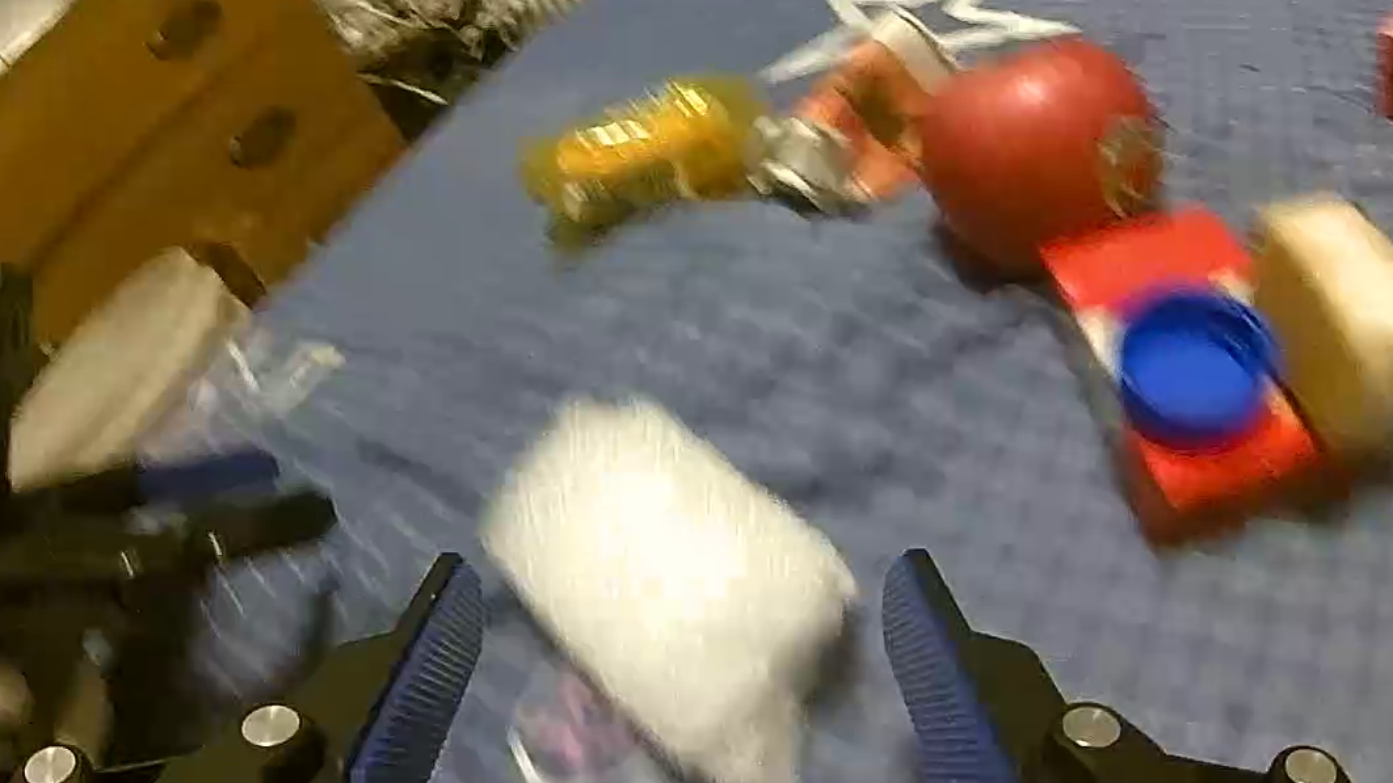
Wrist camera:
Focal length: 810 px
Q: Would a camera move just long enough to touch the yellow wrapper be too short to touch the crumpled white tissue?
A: No
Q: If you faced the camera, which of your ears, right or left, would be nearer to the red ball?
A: Left
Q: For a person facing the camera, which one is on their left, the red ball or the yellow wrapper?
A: The red ball
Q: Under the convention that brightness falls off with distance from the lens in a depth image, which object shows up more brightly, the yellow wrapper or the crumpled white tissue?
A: The crumpled white tissue
